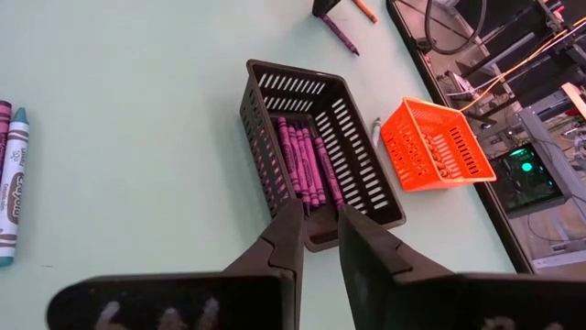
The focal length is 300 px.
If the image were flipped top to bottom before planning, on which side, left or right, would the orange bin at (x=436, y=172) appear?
Right.

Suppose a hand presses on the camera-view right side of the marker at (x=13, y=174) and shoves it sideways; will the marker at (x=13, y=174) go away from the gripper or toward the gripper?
Away from the gripper.

